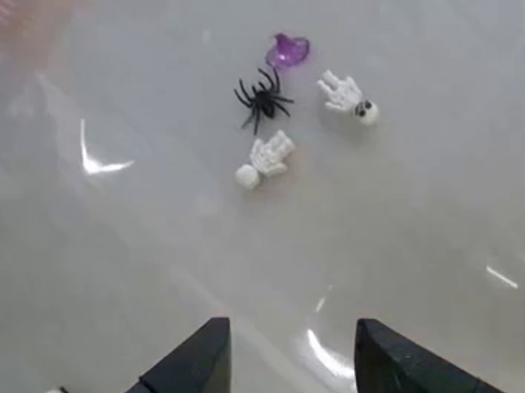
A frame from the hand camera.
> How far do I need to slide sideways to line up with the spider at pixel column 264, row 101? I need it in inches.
left by 0.3 inches
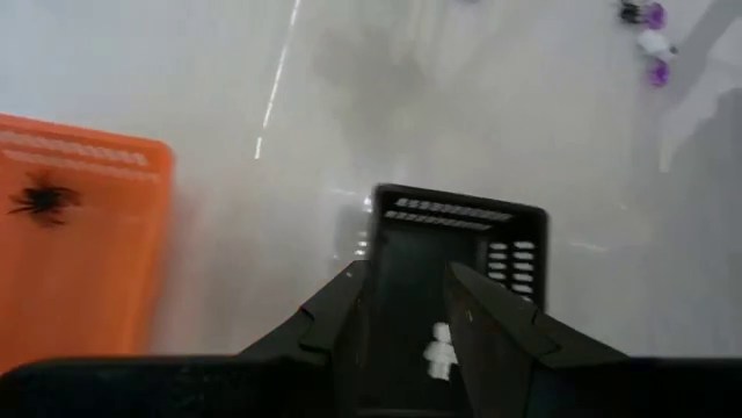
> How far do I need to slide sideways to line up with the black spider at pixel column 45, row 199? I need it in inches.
left by 7.8 inches
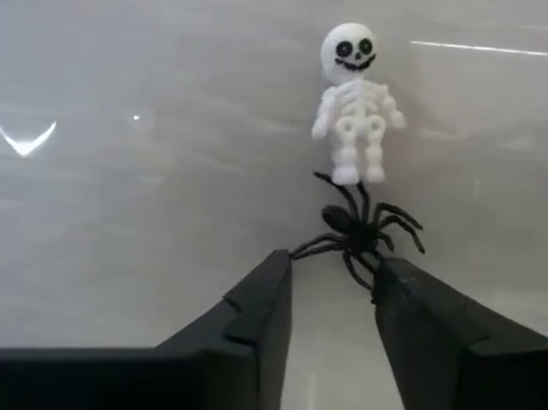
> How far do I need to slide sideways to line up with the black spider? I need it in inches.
right by 0.1 inches
